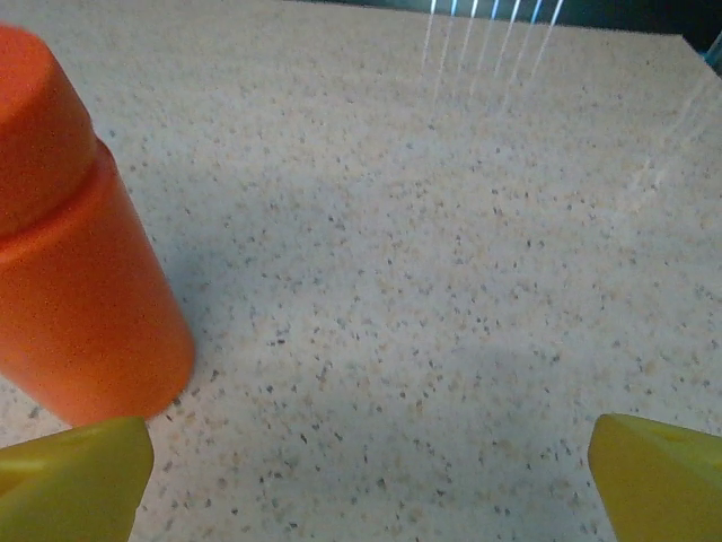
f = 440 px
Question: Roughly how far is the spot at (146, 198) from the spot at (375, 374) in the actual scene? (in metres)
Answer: The distance is about 0.148 metres.

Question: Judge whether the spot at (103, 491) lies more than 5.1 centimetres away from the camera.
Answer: Yes

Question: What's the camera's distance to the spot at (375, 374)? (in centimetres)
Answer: Looks like 17.1 centimetres.

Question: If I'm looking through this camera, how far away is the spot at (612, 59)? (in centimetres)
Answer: Maybe 36.5 centimetres.

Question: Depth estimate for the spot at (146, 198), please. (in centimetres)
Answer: 22.3 centimetres or so.

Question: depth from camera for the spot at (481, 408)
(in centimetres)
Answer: The depth is 16.5 centimetres.

